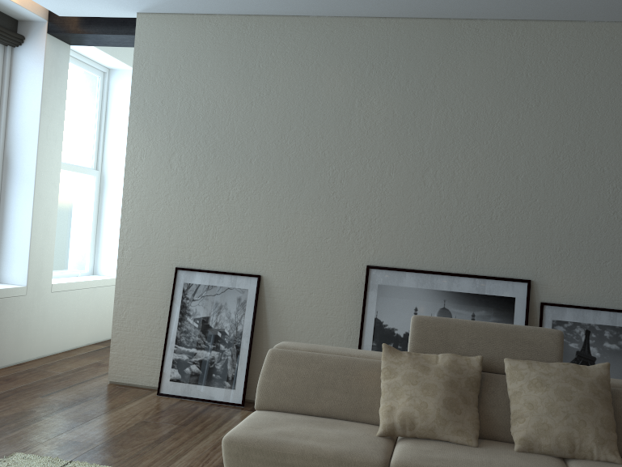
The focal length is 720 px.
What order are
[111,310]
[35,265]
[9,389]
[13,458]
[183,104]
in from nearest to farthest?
[13,458], [9,389], [183,104], [35,265], [111,310]

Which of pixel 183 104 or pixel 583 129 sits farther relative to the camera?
pixel 183 104

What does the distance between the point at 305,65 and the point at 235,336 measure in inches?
84.3

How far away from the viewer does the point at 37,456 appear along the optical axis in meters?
3.85

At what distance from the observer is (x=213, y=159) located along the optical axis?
564 centimetres

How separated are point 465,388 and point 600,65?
2.78 meters

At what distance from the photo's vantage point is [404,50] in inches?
211

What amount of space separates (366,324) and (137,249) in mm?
1934

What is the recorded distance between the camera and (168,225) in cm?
570

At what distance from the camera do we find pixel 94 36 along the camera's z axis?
6262 mm

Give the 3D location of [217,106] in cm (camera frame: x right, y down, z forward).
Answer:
(-74, -100, 564)

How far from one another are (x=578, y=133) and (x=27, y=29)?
4.68m

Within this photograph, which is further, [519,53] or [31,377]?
[31,377]

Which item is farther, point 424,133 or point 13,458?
point 424,133

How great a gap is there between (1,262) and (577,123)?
16.0 feet

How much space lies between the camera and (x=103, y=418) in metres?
4.76

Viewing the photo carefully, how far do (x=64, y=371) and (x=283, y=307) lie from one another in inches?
80.6

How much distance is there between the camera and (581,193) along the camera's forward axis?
16.7 feet

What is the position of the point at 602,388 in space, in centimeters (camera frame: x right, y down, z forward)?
(141, 75, 347)

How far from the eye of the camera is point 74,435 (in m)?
4.32

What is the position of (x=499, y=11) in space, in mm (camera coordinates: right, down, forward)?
(1321, -1553, 5057)

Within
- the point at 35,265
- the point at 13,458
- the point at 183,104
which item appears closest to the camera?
the point at 13,458

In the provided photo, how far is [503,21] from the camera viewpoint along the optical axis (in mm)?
5217
